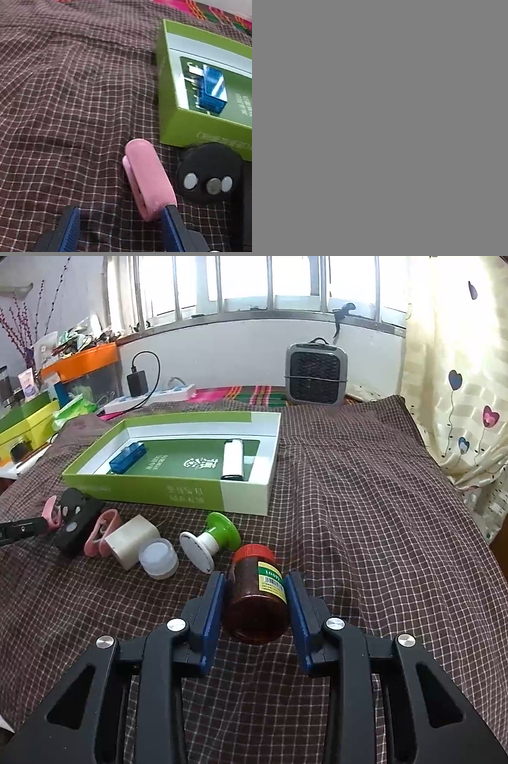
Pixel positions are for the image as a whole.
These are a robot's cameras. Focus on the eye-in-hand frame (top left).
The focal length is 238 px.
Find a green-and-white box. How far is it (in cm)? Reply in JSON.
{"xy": [247, 135], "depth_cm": 14.5}
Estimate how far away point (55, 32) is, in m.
0.23
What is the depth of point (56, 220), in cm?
12.3
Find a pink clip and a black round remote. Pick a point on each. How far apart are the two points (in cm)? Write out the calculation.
Pink clip: at (149, 184), depth ≈ 12.6 cm
Black round remote: at (209, 173), depth ≈ 13.7 cm
Gap in the image plane ≈ 3.9 cm
Depth gap = 13.7 − 12.6 = 1.1 cm
Distance = √(gap in the image plane² + depth gap²) = √(3.9² + 1.1²) = 4.1 cm
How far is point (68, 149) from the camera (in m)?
0.16
